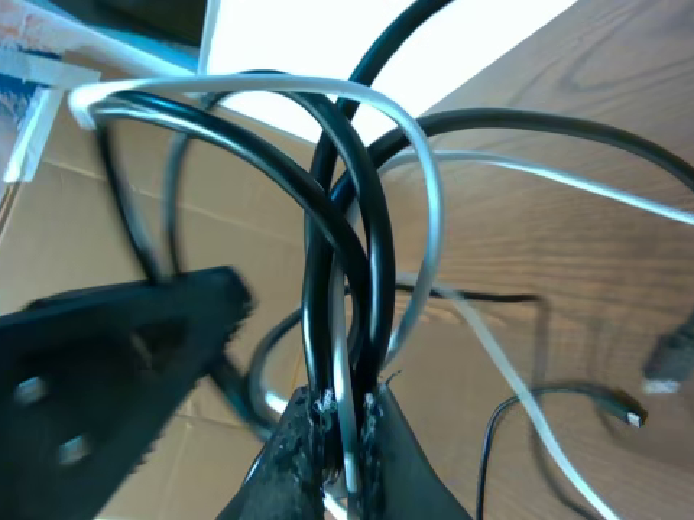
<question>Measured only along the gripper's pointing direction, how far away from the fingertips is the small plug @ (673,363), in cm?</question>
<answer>16.4 centimetres</answer>
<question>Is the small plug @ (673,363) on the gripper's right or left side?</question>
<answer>right</answer>
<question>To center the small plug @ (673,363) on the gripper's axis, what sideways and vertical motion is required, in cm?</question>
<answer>right: 20.9 centimetres; down: 10.7 centimetres</answer>
